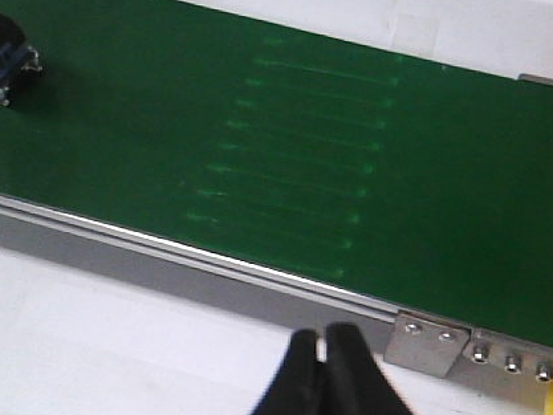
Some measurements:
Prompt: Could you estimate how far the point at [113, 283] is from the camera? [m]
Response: 0.377 metres.

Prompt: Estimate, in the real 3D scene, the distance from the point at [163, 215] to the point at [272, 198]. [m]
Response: 0.053 metres.

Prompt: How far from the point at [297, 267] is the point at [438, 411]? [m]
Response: 0.112 metres.

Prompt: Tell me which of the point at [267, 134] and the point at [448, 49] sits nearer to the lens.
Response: The point at [267, 134].

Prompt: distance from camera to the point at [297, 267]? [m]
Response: 0.302 metres.

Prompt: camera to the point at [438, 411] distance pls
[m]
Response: 0.335 metres.

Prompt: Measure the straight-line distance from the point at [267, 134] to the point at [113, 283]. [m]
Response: 0.124 metres.

